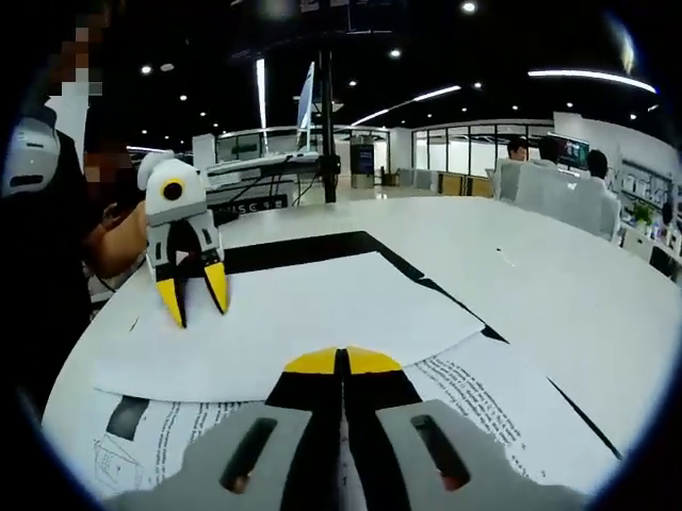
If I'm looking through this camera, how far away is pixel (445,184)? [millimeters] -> It's 5316mm away.
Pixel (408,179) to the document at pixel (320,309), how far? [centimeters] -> Approximately 626.9cm.
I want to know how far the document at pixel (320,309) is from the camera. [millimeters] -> It's roughly 184mm from the lens.
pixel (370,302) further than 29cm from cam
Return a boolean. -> false
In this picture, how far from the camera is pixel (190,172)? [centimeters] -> Close to 19.4cm.
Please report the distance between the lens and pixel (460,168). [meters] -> Depth: 5.069m.
